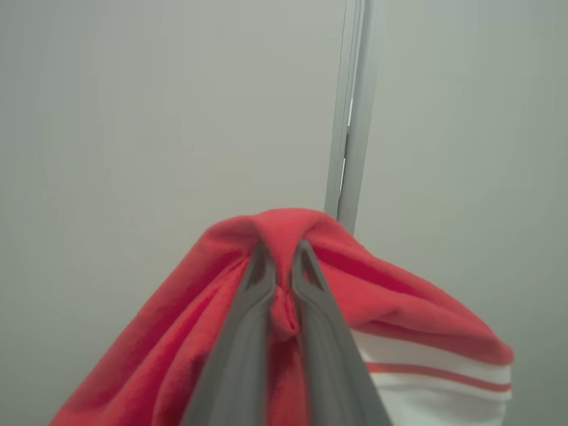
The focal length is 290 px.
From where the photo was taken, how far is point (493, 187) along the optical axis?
657mm

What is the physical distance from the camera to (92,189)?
488 mm

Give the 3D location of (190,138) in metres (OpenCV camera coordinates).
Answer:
(-0.160, -0.128, 0.505)

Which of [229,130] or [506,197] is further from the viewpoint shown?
[506,197]

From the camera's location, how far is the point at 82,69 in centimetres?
45.1

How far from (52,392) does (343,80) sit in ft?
2.73

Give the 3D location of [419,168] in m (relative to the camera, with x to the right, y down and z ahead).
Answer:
(0.287, -0.095, 0.613)

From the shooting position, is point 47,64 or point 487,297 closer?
point 47,64

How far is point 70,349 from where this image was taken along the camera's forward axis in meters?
0.54

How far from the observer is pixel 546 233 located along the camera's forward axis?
2.352 feet

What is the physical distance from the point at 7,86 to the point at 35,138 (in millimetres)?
81

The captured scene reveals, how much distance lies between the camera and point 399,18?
0.54 m

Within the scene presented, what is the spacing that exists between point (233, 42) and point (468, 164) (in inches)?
21.27

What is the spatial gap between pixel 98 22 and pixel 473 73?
685 mm

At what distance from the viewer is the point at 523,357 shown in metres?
0.81

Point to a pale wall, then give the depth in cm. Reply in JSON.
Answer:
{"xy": [88, 119], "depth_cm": 46.6}

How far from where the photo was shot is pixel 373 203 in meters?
0.61

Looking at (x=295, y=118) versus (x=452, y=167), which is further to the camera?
(x=452, y=167)
